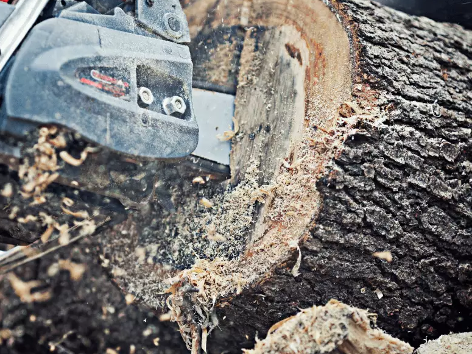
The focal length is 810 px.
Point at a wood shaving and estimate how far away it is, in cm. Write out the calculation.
Position in the image: (27, 289)
Edge pixels: (8, 280), (49, 299)
Size in pixels = sqrt((49 - 8)^2 + (299 - 280)^2) = 45 px
Physical size: about 4.7 cm
Distance = focal length * physical size / size in pixels = 810 * 4.7 / 45 = 84.6 cm
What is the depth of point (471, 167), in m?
0.652
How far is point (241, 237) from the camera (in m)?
0.646
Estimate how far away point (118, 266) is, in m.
0.743
